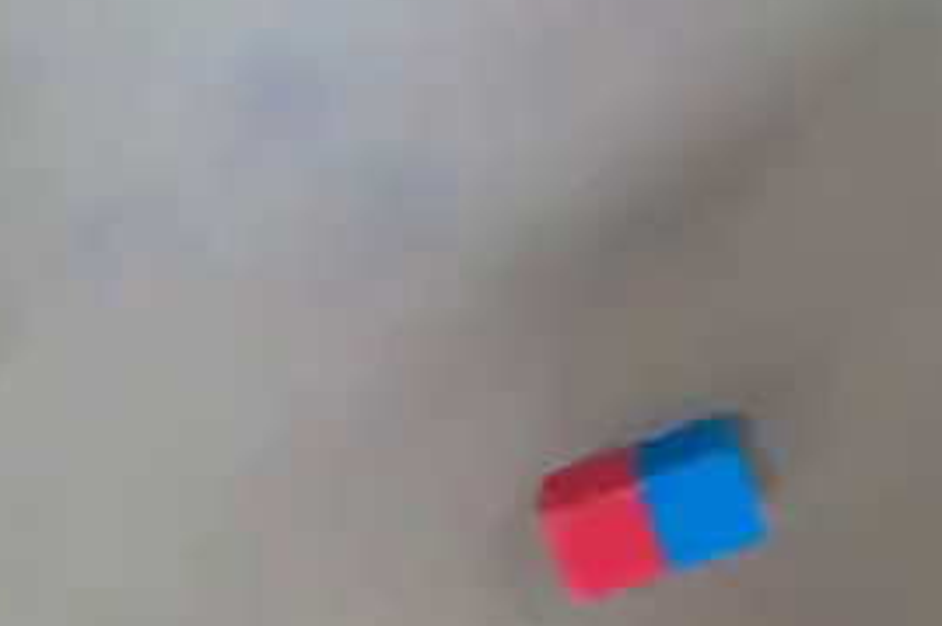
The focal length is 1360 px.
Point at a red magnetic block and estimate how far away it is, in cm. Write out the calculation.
Position in the image: (600, 526)
Edge pixels: (581, 463), (618, 591)
Size in pixels = √((618 - 581)² + (591 - 463)²) = 133 px
Actual size ≈ 4.5 cm
Depth = focal length · actual size / size in pixels = 1360 · 4.5 / 133 = 46.0 cm
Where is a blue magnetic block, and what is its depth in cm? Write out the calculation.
Position in the image: (702, 487)
Edge pixels: (680, 427), (721, 550)
Size in pixels = √((721 - 680)² + (550 - 427)²) = 130 px
Actual size ≈ 4.4 cm
Depth = focal length · actual size / size in pixels = 1360 · 4.4 / 130 = 46.0 cm
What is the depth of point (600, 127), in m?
0.456
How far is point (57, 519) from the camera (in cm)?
48.7
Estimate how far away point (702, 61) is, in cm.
45.0
